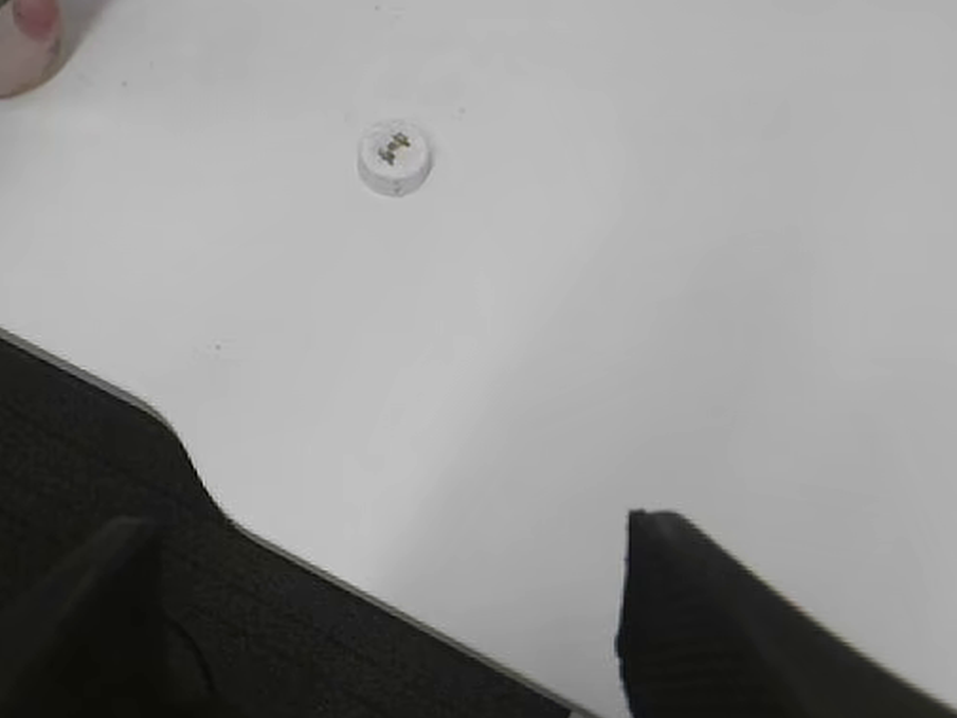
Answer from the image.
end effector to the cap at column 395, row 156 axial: 28.6 centimetres
